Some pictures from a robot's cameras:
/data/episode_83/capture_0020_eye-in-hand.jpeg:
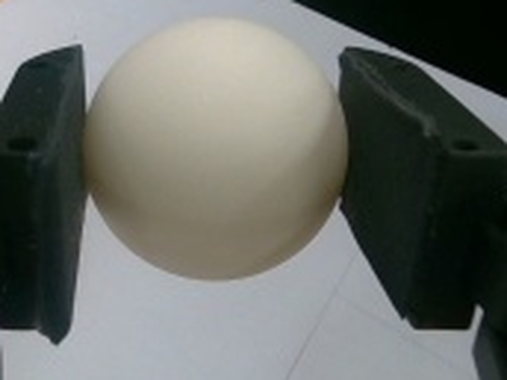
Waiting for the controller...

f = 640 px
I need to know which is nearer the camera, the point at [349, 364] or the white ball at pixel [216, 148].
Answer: The white ball at pixel [216, 148]
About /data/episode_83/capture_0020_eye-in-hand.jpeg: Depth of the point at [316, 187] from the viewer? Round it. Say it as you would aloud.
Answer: Ten centimetres
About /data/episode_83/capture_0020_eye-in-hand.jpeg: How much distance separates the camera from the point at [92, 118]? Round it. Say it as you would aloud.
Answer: Ten centimetres
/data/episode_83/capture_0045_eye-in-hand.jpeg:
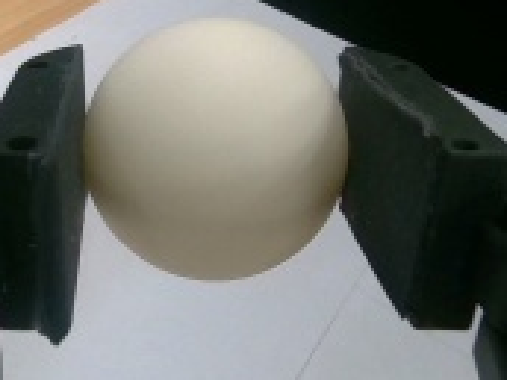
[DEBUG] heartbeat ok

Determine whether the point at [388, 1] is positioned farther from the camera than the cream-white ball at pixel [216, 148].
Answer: Yes
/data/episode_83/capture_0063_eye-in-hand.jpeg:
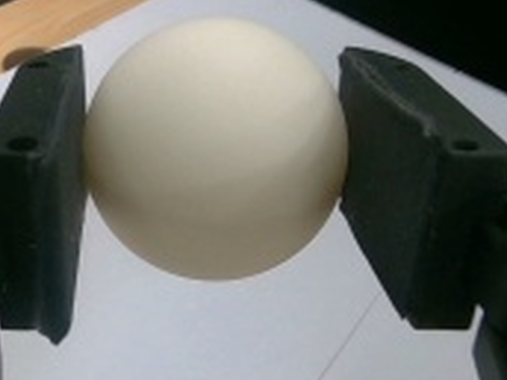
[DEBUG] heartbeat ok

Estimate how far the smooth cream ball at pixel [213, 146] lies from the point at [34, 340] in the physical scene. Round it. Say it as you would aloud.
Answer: Twenty-five centimetres
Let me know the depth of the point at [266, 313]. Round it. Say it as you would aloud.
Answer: Thirty-six centimetres
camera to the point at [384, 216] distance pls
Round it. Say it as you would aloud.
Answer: Ten centimetres
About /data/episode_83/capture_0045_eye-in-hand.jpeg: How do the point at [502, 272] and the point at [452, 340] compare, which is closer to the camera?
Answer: The point at [502, 272]
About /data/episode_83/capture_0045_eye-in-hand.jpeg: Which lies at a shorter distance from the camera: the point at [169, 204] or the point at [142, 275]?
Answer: The point at [169, 204]
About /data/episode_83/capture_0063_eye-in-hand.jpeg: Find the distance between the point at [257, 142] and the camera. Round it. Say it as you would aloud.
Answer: Ten centimetres
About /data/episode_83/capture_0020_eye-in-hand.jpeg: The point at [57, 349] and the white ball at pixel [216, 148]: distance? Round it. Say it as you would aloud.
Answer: Twenty-two centimetres
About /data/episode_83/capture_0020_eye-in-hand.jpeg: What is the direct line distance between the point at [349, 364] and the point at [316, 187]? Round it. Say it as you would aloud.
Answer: Twenty-three centimetres
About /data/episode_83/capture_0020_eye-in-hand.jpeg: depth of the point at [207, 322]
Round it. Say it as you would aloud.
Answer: Thirty-one centimetres
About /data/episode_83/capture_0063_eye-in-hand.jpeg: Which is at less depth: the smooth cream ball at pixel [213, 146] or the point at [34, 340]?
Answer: The smooth cream ball at pixel [213, 146]
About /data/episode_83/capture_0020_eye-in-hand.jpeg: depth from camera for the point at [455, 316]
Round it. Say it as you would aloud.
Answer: Ten centimetres
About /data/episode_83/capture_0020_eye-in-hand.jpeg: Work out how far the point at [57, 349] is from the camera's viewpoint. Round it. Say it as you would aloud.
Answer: Twenty-eight centimetres
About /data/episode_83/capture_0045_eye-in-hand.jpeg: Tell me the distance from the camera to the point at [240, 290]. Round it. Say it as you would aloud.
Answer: Thirty-six centimetres
